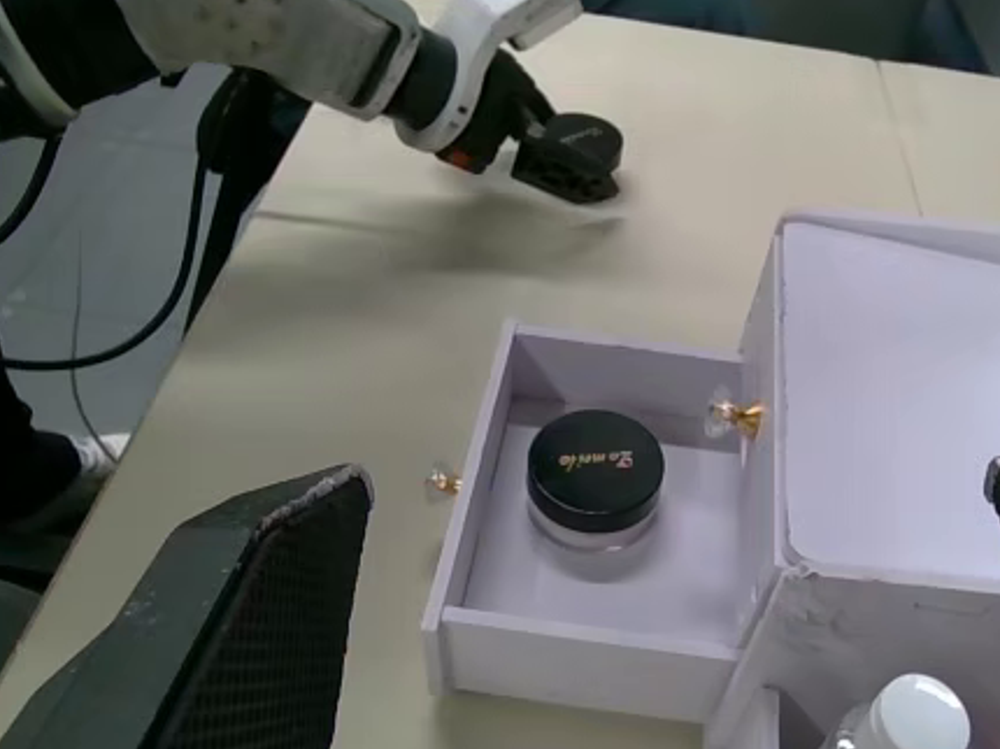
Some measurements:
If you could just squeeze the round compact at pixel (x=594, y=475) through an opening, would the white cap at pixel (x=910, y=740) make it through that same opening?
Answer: yes
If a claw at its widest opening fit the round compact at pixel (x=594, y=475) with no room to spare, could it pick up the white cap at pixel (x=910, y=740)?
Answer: yes
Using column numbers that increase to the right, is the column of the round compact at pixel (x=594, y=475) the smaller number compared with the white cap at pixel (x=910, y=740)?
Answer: yes
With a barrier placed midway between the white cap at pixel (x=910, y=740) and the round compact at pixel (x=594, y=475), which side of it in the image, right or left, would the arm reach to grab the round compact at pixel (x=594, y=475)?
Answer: left
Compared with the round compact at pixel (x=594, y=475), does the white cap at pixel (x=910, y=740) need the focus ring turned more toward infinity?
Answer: no
